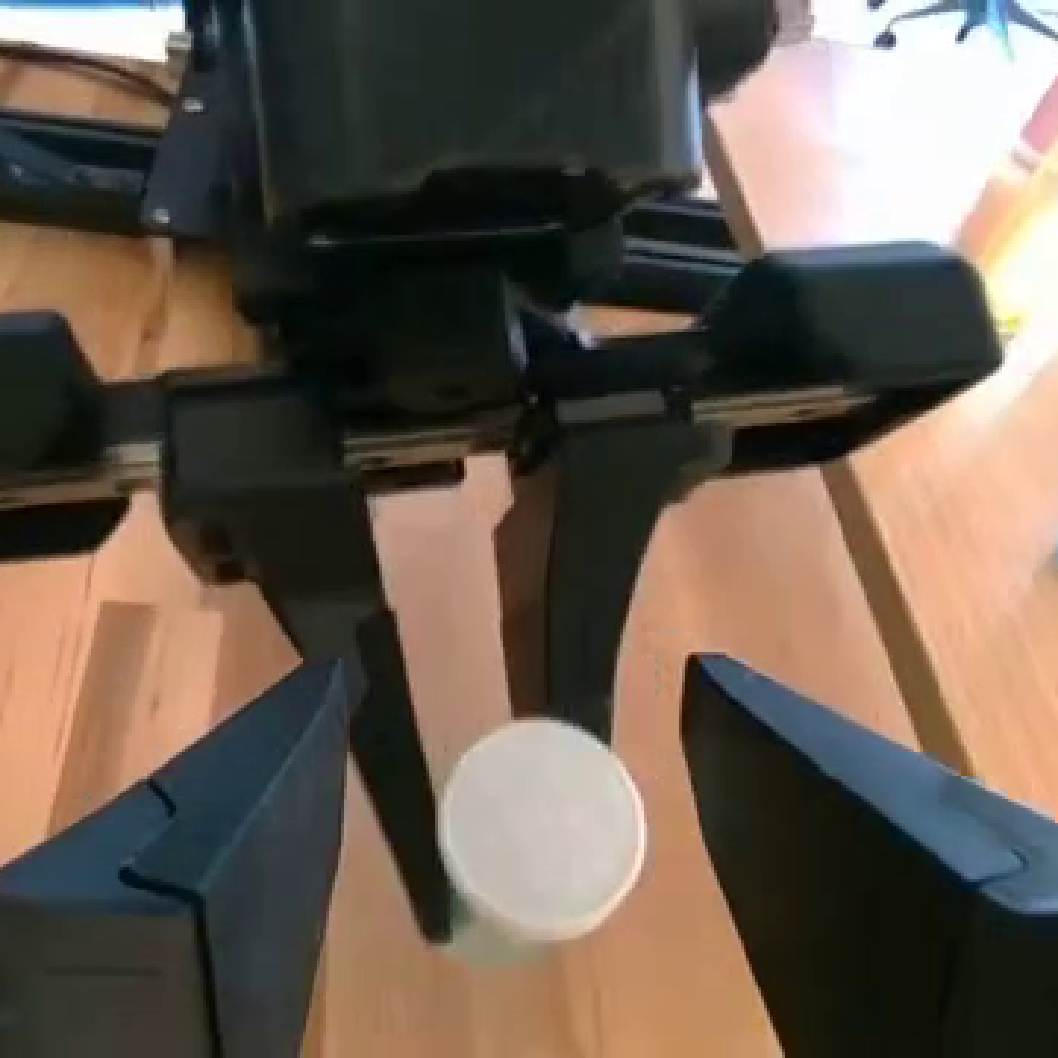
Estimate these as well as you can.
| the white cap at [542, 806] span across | 2.6cm |
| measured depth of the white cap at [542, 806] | 12.2cm |
